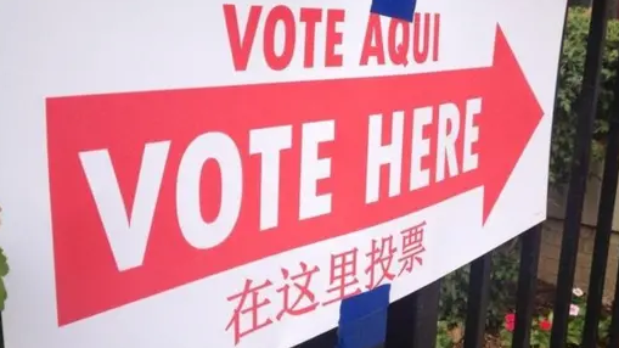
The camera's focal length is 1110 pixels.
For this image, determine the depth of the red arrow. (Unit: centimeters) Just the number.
95.5
